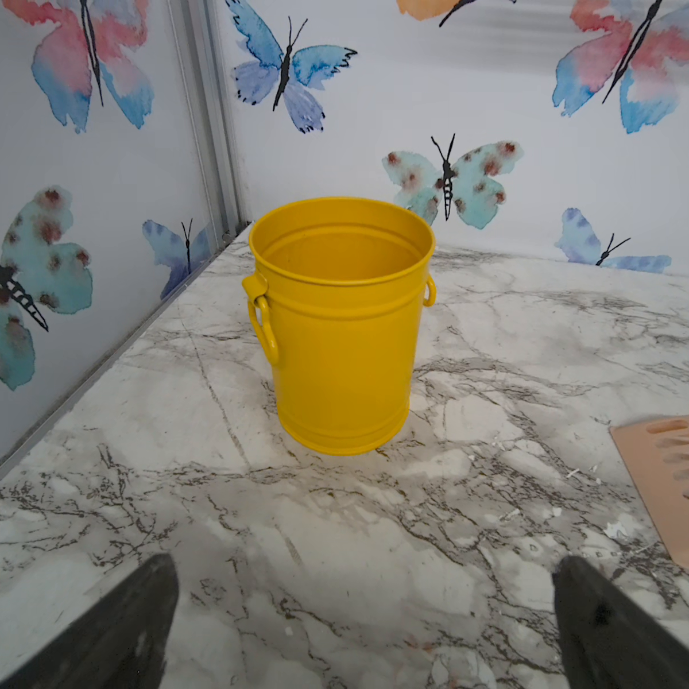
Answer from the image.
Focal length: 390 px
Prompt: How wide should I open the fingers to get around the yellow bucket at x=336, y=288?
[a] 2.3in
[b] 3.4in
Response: [b] 3.4in

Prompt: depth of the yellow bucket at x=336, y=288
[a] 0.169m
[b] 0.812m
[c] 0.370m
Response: [a] 0.169m

